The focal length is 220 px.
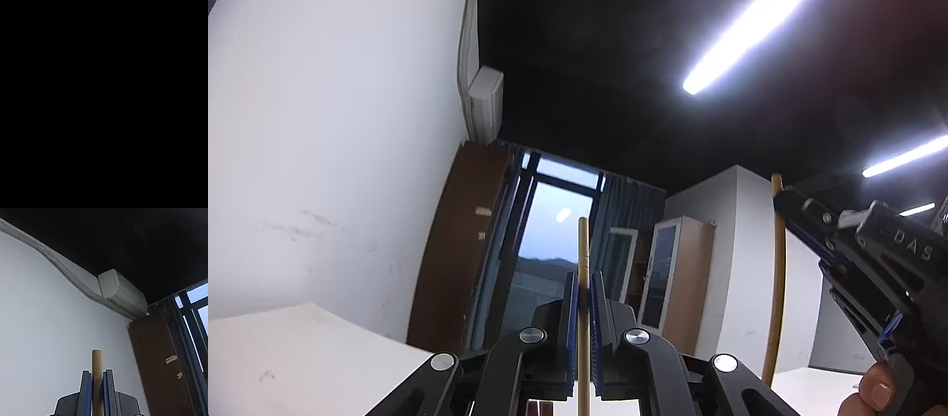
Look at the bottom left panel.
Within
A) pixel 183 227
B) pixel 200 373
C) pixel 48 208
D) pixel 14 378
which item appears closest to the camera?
pixel 14 378

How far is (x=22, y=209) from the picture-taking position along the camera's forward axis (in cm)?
150.1

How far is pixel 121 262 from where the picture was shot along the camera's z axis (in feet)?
8.189

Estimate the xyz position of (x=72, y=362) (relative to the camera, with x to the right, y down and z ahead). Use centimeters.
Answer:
(-20.3, 32.3, 141.7)

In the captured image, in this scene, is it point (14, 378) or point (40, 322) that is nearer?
point (14, 378)

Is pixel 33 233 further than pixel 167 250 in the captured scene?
No

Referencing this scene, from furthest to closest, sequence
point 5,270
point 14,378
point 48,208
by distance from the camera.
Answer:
point 48,208 > point 5,270 > point 14,378

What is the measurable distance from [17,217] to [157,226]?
1.341 metres

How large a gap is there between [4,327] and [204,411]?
2744 mm

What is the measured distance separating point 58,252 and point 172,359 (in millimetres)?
1510

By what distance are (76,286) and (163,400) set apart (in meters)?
1.393

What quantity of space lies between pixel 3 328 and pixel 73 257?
1258mm

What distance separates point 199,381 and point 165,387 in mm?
1063

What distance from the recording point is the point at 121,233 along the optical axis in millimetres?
2102

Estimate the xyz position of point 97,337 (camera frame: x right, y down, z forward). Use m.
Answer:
(-0.055, 0.212, 1.865)

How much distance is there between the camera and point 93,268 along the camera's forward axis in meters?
2.413

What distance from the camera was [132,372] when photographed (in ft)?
7.162

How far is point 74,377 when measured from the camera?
135.9 centimetres

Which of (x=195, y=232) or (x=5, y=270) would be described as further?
(x=195, y=232)

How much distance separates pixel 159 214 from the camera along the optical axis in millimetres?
1982

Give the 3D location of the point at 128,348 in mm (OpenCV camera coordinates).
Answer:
(257, 381, 2331)

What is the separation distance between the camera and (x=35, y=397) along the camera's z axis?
39.99 inches

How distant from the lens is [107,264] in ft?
8.078
